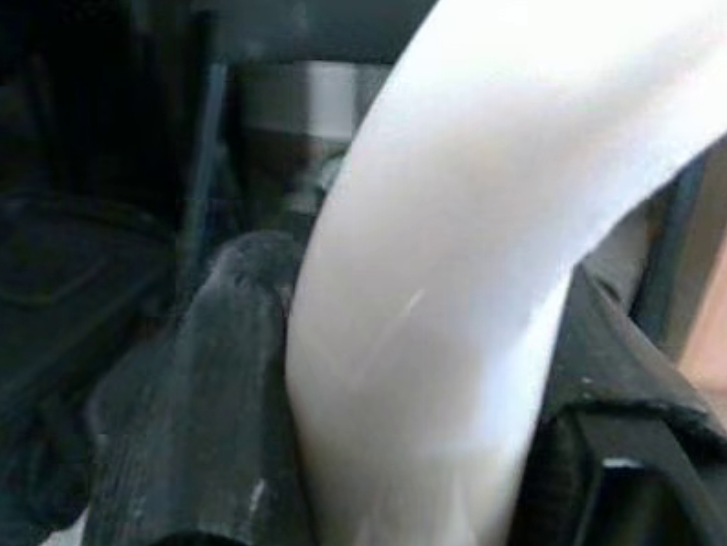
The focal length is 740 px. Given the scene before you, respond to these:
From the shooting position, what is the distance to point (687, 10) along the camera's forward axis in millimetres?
64

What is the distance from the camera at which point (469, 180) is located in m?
0.072

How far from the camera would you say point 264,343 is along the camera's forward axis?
68 millimetres

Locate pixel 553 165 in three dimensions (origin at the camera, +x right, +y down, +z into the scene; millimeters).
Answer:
(17, -10, 70)

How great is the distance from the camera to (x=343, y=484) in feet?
0.209

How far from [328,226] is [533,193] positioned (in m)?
0.021

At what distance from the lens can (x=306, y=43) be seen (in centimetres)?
66.0

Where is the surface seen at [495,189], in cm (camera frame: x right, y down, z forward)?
(1.2, -0.8, 7.1)

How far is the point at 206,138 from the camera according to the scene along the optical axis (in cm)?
67.2

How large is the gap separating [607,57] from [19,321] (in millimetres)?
945

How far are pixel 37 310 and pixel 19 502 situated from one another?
0.235m

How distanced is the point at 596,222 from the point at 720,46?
0.018m

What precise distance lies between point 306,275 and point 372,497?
20 mm

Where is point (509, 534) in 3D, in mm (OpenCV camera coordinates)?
(14, 25, 73)

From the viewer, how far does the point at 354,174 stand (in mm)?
69

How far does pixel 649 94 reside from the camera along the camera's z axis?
6.7 centimetres

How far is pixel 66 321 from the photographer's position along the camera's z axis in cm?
89.8

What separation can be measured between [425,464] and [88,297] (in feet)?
3.091
